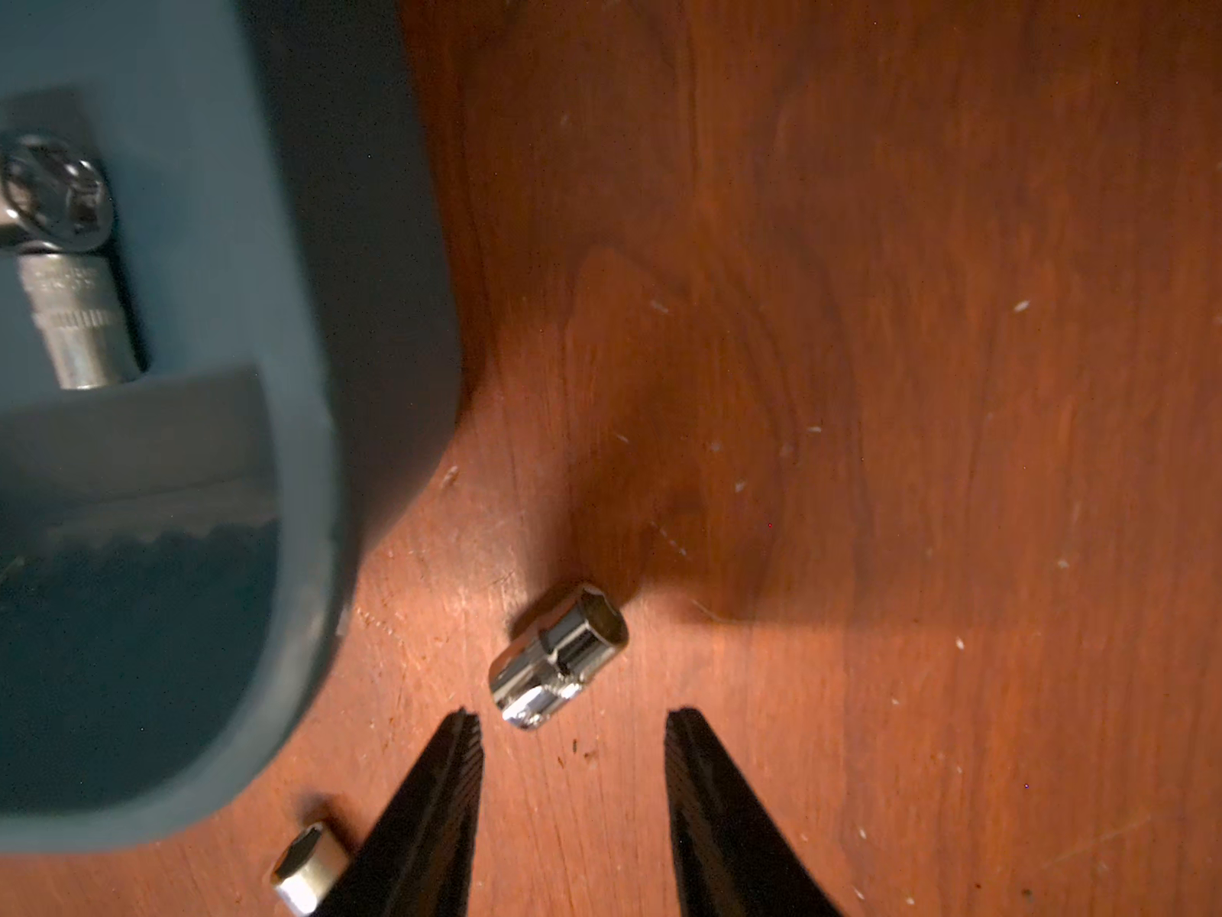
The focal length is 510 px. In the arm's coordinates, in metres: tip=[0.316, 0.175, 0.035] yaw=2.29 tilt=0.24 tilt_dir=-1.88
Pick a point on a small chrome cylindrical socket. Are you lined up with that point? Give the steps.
Small chrome cylindrical socket: at (552, 660)
Going straight down, the gripper lands at: (593, 702)
Offset right in the picture ≈ -0.009 m
Offset up in the picture ≈ 0.009 m
Picture right, in the arm's axes = (cos(yaw), sin(yaw)) = (cos(2.29), sin(2.29)) = (-0.659, 0.752)
Picture up, in the arm's axes = (-sin(yaw), cos(yaw)) = (-0.752, -0.659)
Move = offset right * picture right + offset up * picture up = -0.009 * (-0.659, 0.752) + 0.009 * (-0.752, -0.659) = (-0.001, -0.013) m
New position = tip + move = (0.316, 0.175) + (-0.001, -0.013) = (0.315, 0.162) m
Length of the move = sqrt((-0.001)^2 + (-0.013)^2) = 0.013 m
Lined up (within 0.02 m)? 0.013 < 0.02, so yes
